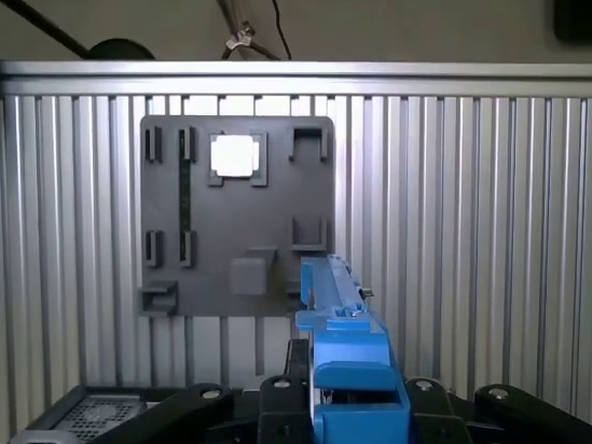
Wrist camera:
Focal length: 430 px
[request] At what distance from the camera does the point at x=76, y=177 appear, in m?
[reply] ~0.464 m
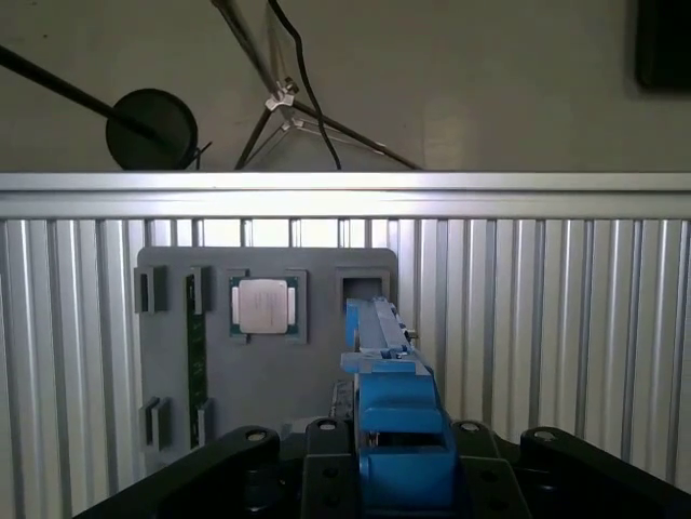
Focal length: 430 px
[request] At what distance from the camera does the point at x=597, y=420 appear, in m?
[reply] ~0.352 m
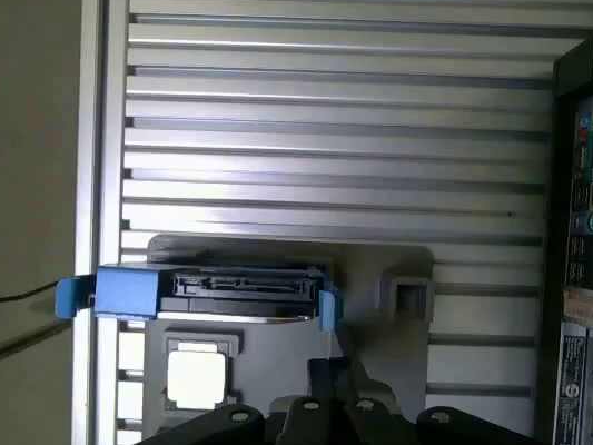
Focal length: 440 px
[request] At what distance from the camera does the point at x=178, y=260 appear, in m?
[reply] ~0.326 m
